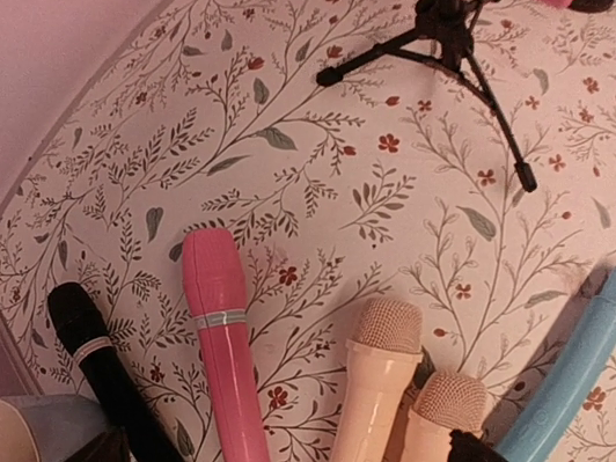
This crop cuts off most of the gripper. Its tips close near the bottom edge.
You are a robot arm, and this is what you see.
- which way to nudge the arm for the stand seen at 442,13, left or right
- Right, judging by the image.
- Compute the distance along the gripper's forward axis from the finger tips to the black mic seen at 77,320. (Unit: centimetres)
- Roughly 18.5 centimetres ahead of the tips.
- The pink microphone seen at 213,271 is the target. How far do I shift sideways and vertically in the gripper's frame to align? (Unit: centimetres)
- To line the gripper up with the pink microphone seen at 213,271 in its own frame, it should move 4.9 centimetres left and 3.4 centimetres down.
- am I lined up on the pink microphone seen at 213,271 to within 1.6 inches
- No.
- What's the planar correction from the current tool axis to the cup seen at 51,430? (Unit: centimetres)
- The alignment correction needed for the cup seen at 51,430 in gripper coordinates is 16.2 centimetres left and 11.6 centimetres down.
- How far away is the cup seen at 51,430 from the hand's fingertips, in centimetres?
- The gap is 21.8 centimetres.
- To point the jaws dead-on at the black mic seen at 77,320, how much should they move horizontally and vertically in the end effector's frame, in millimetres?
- In the tool frame, pointing the fingers straight at the black mic seen at 77,320 calls for a shift of 175 millimetres left and 87 millimetres down.
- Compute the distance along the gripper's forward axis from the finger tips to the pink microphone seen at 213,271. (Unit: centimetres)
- Something like 17.4 centimetres.
